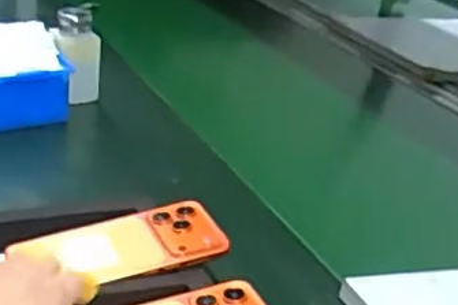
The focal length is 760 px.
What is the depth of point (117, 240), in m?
0.584
